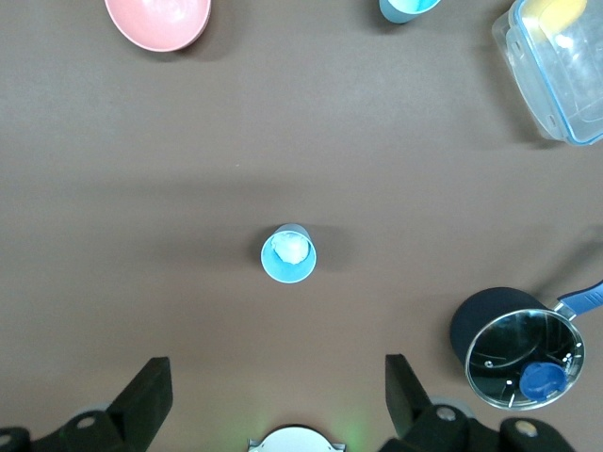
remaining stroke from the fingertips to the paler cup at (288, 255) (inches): 15.7
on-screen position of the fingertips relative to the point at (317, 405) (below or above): above
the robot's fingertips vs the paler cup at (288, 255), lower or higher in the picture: lower
